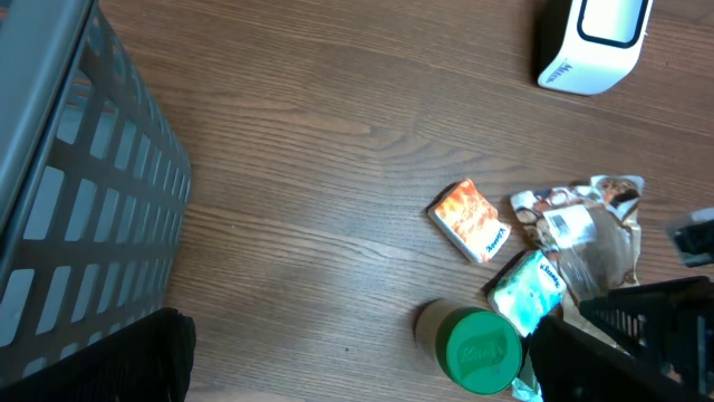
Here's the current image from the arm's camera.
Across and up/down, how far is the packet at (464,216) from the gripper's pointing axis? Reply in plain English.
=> The in-plane displacement from the gripper axis to the packet at (464,216) amounts to 11 cm to the right and 10 cm down.
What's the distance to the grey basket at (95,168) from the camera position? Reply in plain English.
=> The range from the camera to the grey basket at (95,168) is 16 cm.
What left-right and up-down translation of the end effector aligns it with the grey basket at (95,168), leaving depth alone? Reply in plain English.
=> To point right at the grey basket at (95,168), I need to shift 11 cm to the left and 2 cm up.
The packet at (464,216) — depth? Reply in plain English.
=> The z-distance from the camera to the packet at (464,216) is 37 cm.
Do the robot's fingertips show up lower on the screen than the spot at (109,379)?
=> No.
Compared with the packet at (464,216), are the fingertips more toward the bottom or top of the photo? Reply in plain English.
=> The fingertips are nearer the bottom of the photo than the packet at (464,216).
